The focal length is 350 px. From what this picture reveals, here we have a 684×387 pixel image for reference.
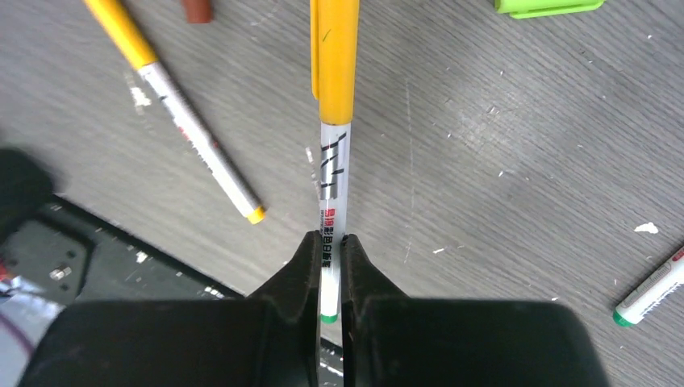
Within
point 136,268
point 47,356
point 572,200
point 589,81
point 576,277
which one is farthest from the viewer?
point 136,268

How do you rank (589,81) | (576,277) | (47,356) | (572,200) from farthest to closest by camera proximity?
(576,277)
(572,200)
(589,81)
(47,356)

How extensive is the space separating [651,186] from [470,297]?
11.1 centimetres

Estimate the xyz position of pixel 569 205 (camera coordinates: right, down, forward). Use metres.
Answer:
(0.122, 0.004, 0.182)

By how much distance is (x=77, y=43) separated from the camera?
18.0 centimetres

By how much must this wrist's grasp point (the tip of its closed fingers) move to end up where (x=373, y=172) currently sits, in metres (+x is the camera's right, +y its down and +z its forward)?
(0.022, -0.032, 0.041)

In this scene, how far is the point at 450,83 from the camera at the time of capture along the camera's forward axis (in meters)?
0.16

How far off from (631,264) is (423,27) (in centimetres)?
17.4

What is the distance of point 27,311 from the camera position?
300 mm

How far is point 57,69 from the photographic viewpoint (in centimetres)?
18.9

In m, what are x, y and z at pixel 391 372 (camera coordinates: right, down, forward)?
(0.005, 0.015, 0.030)

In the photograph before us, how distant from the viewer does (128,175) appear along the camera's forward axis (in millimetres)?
217

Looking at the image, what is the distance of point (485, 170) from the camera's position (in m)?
0.18

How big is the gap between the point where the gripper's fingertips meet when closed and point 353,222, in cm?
6.0

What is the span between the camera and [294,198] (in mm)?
206

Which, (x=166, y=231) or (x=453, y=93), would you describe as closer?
(x=453, y=93)

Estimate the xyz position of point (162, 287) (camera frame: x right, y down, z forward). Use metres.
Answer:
(-0.133, 0.068, 0.262)

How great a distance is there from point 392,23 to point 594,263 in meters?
0.17

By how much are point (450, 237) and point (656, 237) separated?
0.345ft

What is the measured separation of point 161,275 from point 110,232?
46 millimetres

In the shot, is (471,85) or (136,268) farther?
(136,268)

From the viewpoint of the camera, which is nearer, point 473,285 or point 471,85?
point 471,85

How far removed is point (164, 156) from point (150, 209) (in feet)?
0.14

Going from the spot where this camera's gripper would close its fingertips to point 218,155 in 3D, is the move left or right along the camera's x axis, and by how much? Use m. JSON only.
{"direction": "left", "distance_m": 0.063}

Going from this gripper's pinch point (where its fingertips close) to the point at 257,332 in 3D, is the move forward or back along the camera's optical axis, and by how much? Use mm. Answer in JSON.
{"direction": "back", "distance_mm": 117}

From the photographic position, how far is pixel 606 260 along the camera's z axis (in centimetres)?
19.4

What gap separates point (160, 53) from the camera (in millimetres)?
176
